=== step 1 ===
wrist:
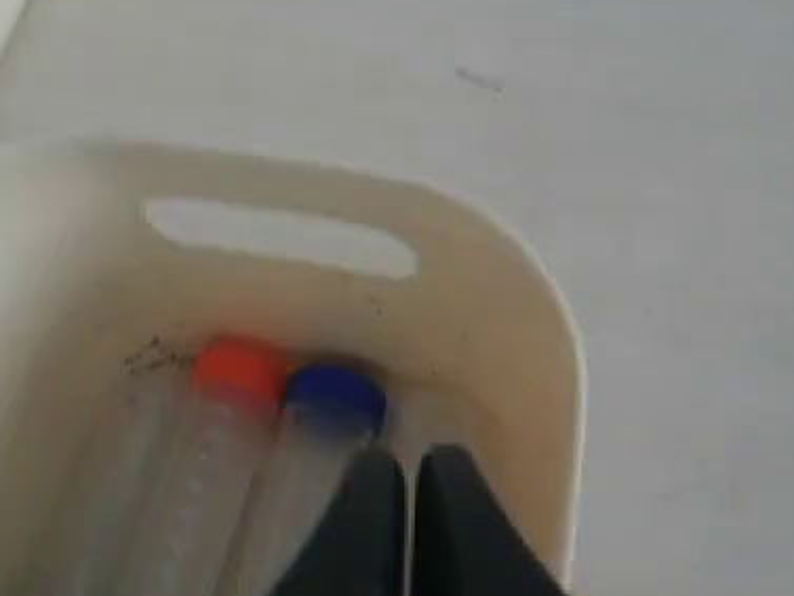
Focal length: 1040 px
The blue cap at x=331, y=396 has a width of 36mm.
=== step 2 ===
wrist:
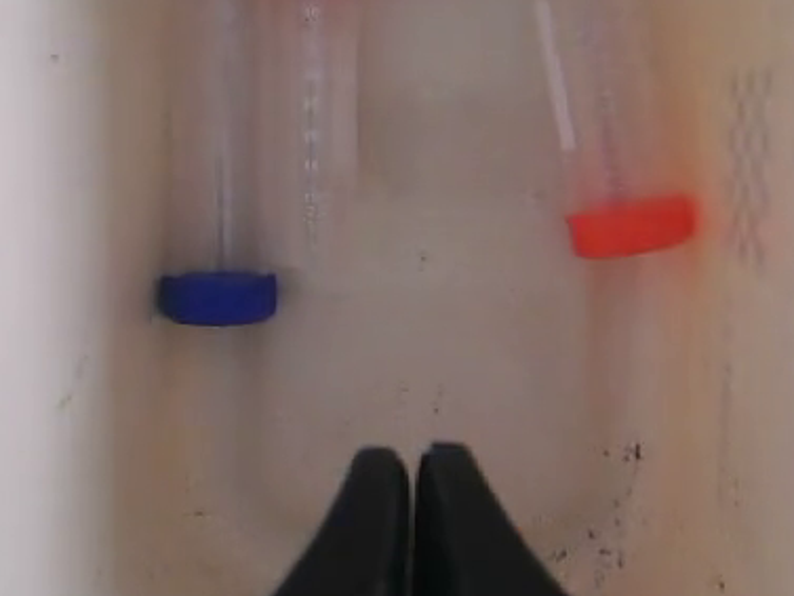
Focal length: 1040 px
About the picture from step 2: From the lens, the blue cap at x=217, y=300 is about 309mm away.
